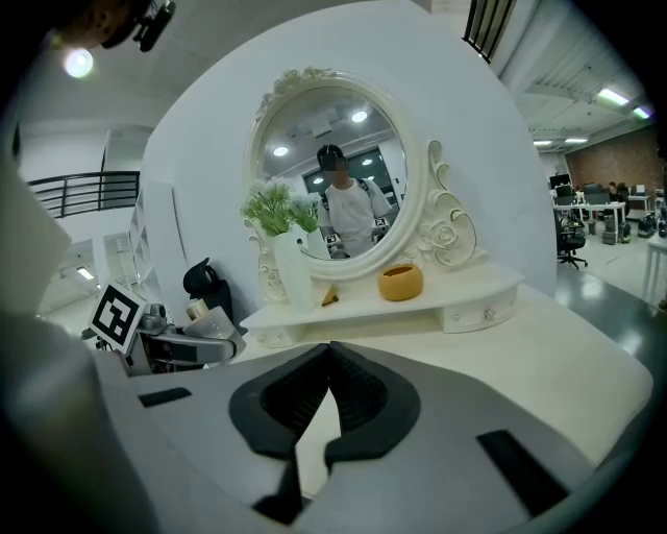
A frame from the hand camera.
the point at (x=409, y=210) compared to the bottle at (x=213, y=323), nearer: The bottle at (x=213, y=323)
measured depth of the point at (x=420, y=368): 0.069 m
the point at (x=305, y=134)-the point at (x=285, y=193) closer to camera: The point at (x=285, y=193)
the point at (x=370, y=127) camera depth: 0.356 m
depth difference (the point at (x=227, y=286) farther than the point at (x=287, y=122)): 0.238 m
spatial distance the point at (x=305, y=134) to the bottle at (x=213, y=323): 0.565 m
Euclidean distance the point at (x=287, y=122) to the point at (x=420, y=368): 0.668 m
range the point at (x=409, y=210) to the point at (x=370, y=127): 0.271 m
